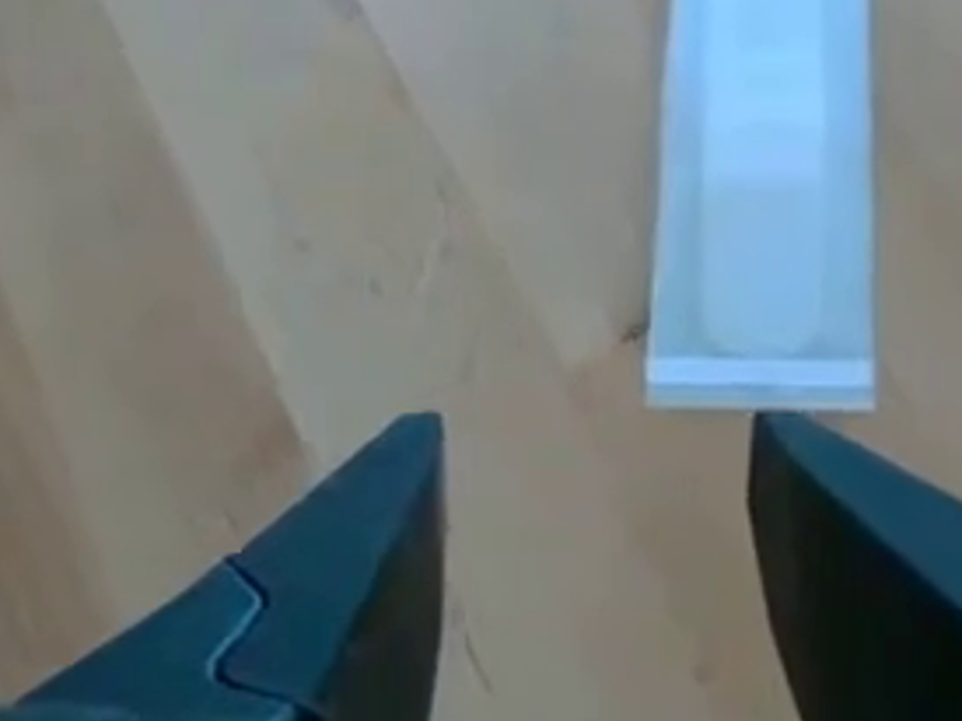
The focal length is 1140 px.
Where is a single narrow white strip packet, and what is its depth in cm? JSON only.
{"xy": [764, 148], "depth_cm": 18.5}
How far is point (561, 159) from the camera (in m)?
0.195
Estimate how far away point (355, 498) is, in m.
0.086
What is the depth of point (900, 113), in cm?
18.1
